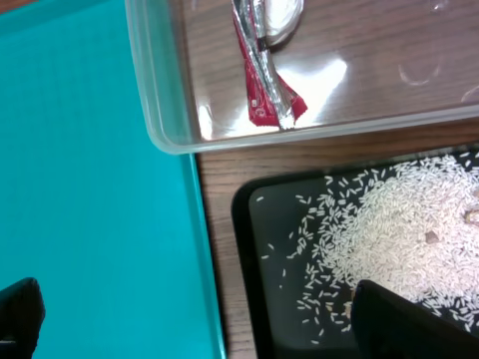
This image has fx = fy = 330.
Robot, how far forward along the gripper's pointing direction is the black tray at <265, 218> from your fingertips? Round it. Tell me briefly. The black tray at <265, 218>: 7 inches.
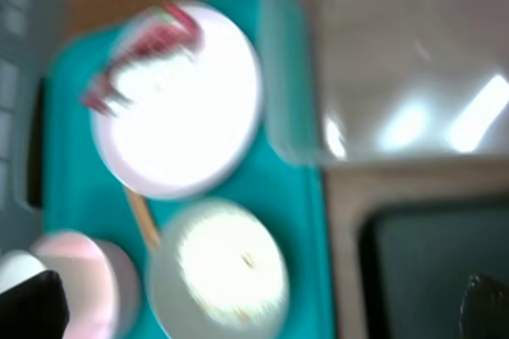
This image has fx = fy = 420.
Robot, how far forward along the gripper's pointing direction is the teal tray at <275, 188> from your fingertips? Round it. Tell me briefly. The teal tray: 9 inches.
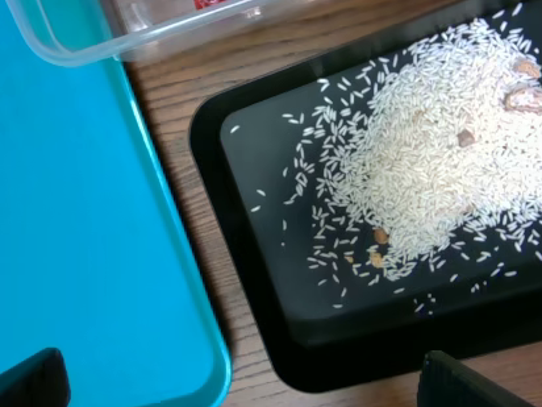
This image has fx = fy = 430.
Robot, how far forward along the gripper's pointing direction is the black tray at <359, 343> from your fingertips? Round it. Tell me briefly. The black tray at <359, 343>: 6 inches.
